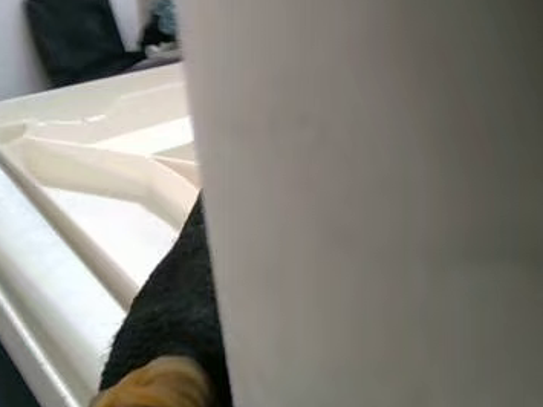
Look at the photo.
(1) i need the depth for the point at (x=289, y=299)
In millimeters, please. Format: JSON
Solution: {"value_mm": 65}
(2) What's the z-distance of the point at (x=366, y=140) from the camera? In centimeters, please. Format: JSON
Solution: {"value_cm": 5.5}
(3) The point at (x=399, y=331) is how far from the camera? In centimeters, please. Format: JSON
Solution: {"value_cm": 6.2}
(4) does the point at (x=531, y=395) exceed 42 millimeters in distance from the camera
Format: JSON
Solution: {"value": true}
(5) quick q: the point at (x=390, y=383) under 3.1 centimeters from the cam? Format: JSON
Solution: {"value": false}
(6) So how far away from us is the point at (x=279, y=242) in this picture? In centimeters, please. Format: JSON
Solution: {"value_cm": 6.3}
